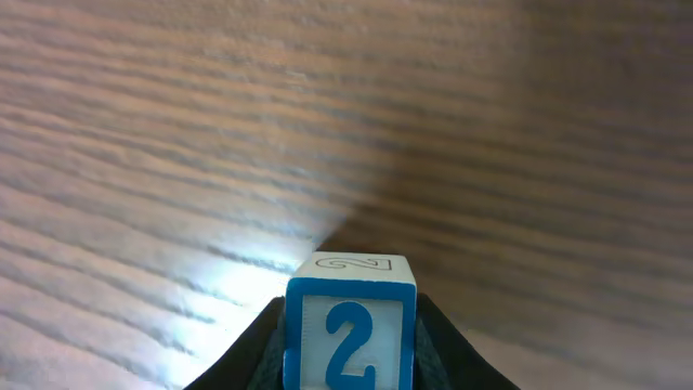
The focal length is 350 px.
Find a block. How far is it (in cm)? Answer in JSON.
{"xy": [350, 288], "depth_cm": 7.7}
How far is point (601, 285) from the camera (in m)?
0.101
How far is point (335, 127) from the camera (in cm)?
10.9
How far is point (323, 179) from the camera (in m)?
0.110
